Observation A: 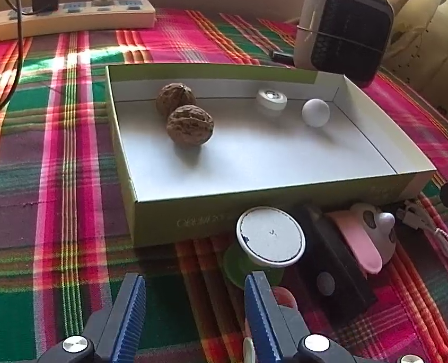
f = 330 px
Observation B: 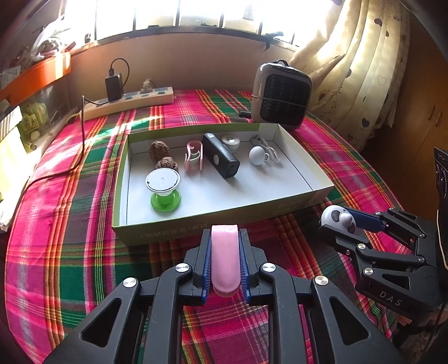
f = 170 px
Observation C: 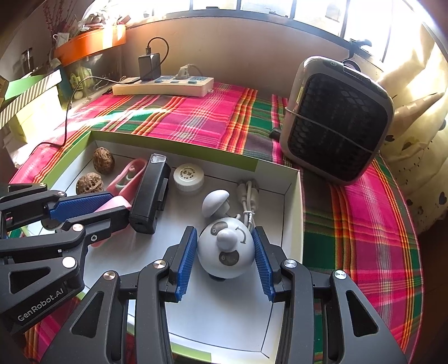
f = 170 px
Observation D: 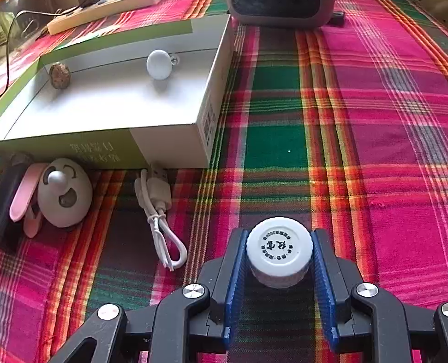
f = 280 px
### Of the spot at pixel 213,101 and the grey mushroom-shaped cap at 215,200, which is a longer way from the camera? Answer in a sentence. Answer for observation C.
Of the spot at pixel 213,101 and the grey mushroom-shaped cap at 215,200, the camera is farther from the spot at pixel 213,101.

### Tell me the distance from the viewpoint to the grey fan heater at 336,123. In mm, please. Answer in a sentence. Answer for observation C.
The grey fan heater at 336,123 has a depth from the camera of 134 mm.

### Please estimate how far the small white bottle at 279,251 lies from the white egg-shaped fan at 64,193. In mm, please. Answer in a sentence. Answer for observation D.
Measured point to point, the small white bottle at 279,251 and the white egg-shaped fan at 64,193 are 126 mm apart.

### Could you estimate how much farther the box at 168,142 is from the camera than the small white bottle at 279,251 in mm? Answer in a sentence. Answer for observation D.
With the small white bottle at 279,251 set to zero depth, the box at 168,142 sits at 43 mm.

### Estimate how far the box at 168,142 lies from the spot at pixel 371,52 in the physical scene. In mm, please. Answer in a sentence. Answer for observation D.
Measured in 3D, the distance from the spot at pixel 371,52 to the box at 168,142 is 207 mm.

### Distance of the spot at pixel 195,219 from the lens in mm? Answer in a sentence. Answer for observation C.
The distance between the lens and the spot at pixel 195,219 is 140 mm.

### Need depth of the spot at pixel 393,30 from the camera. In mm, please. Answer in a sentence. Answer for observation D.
The scene depth at the spot at pixel 393,30 is 252 mm.

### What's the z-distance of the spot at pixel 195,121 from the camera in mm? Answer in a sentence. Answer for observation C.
From the lens, the spot at pixel 195,121 is about 241 mm away.

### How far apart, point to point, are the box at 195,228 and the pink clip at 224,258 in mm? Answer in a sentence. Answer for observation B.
The actual distance between the box at 195,228 and the pink clip at 224,258 is close to 55 mm.

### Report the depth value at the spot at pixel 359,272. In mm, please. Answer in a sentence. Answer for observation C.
Relative to the camera, the spot at pixel 359,272 sits at a depth of 114 mm.

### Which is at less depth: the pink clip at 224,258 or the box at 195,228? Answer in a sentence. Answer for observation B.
The nearer to the camera, of the pink clip at 224,258 and the box at 195,228, is the pink clip.

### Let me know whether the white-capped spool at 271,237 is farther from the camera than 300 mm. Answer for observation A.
No.

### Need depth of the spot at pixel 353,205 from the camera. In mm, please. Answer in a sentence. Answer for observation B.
The photo places the spot at pixel 353,205 at a depth of 217 mm.

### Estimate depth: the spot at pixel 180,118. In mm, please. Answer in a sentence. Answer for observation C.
The spot at pixel 180,118 appears at a camera distance of 244 mm.

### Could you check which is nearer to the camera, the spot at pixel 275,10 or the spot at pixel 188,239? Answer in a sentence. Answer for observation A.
Between the spot at pixel 275,10 and the spot at pixel 188,239, the lens is nearest to the spot at pixel 188,239.

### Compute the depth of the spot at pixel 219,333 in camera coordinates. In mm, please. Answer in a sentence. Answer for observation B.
The scene depth at the spot at pixel 219,333 is 103 mm.

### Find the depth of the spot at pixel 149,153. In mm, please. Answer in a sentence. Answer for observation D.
Relative to the camera, the spot at pixel 149,153 sits at a depth of 160 mm.

